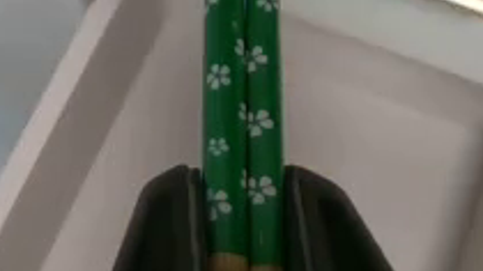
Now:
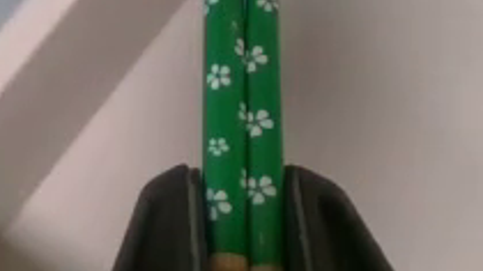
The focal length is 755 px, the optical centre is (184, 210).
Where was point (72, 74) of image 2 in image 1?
[21, 249]
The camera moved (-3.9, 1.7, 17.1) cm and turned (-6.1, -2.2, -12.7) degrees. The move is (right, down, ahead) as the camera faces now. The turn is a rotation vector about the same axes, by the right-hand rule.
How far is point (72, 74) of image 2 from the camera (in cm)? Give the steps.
Same point in image 1: (21, 249)
Lens distortion: small
With the camera's turn undone = (21, 249) rotated by (6.1, 2.2, 12.7) degrees = (55, 136)
Disparity in y = 136 − 74 = 62 px
Pixels from centre = 136 − 210 = -74 px
Depth = (focal length × move down − pixels from centre × move ahead) ÷ disparity = (755 × 1.7 − (-74) × 17.1) ÷ 62 = (1283.5 − (-1265.4)) ÷ 62 = 2548.9 ÷ 62 = 41.1 cm
